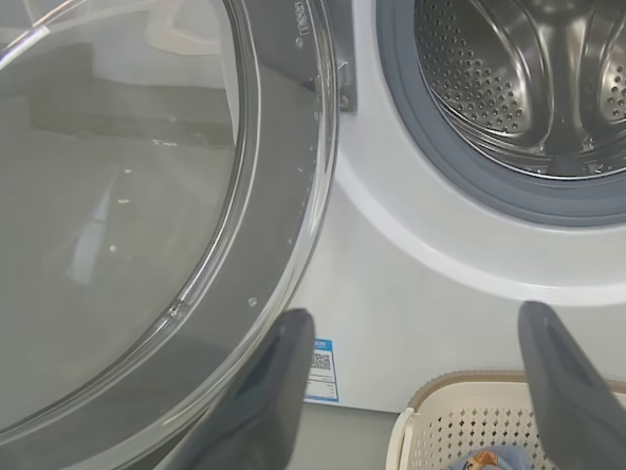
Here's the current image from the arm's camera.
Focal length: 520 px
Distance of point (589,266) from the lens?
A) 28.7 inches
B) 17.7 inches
B

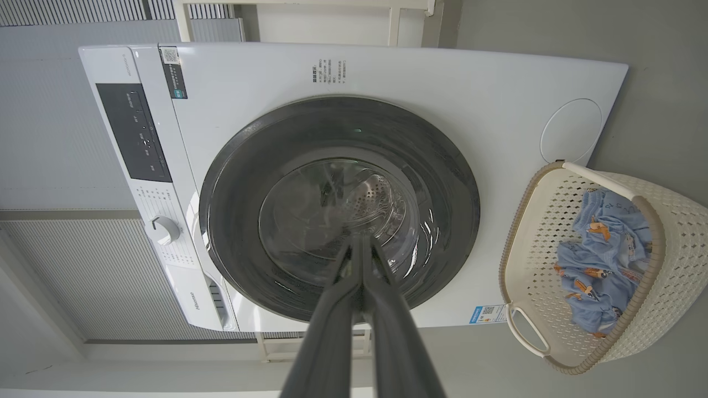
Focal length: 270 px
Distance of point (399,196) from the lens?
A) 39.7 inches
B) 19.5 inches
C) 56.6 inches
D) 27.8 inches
B

